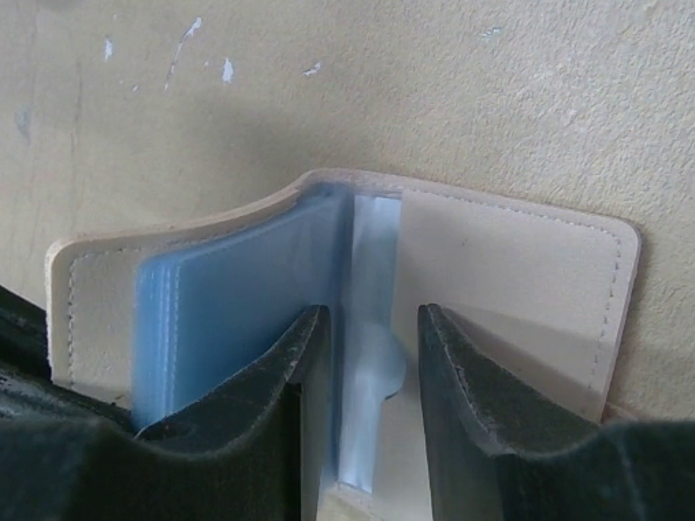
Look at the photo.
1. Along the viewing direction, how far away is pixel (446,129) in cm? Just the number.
14.3
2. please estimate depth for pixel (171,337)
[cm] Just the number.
11.1
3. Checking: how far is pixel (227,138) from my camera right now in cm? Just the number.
19.5
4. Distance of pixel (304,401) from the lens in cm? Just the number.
9.6
